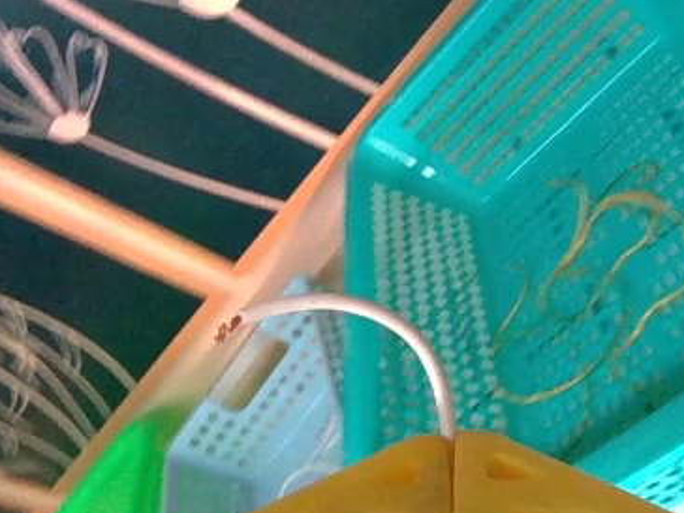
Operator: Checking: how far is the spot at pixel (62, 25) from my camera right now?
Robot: I'd estimate 0.513 m.
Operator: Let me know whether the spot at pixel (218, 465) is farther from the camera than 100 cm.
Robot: no
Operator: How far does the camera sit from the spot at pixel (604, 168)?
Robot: The camera is 0.459 m from the spot at pixel (604, 168).
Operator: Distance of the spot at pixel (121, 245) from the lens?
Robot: Looks like 0.628 m.
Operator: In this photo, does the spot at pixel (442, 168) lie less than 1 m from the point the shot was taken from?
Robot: yes
